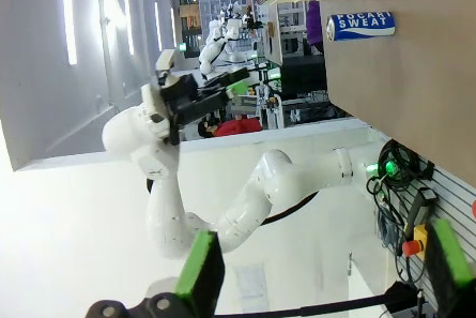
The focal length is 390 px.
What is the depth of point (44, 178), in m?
1.86
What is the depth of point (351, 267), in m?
1.37
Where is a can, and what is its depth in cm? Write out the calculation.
Position in the image: (359, 26)
Edges: (359, 13), (361, 39)
Size in the image = sqrt((361 - 359)**2 + (39 - 13)**2) = 26 px
Real size ~ 5.0 cm
Distance = focal length * real size / size in the image = 390 * 5.0 / 26 = 75.0 cm
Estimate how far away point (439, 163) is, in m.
0.65
